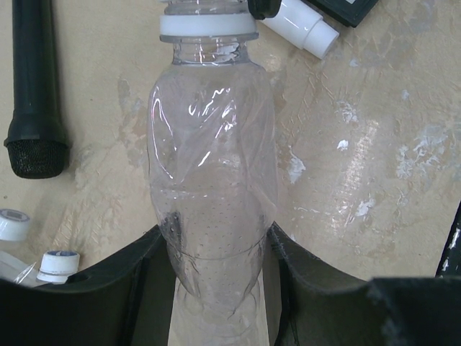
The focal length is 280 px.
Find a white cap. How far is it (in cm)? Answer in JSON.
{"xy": [15, 223], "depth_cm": 23.9}
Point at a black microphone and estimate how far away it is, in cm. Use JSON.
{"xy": [36, 143], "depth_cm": 24.7}
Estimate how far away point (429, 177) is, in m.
0.24
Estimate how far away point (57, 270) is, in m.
0.25
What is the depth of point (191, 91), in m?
0.09
